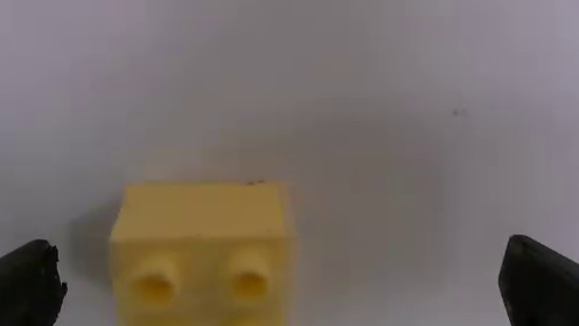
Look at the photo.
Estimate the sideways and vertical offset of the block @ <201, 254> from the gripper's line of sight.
1.4 centimetres left, 1.4 centimetres up

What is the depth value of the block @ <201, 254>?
approx. 7.8 centimetres

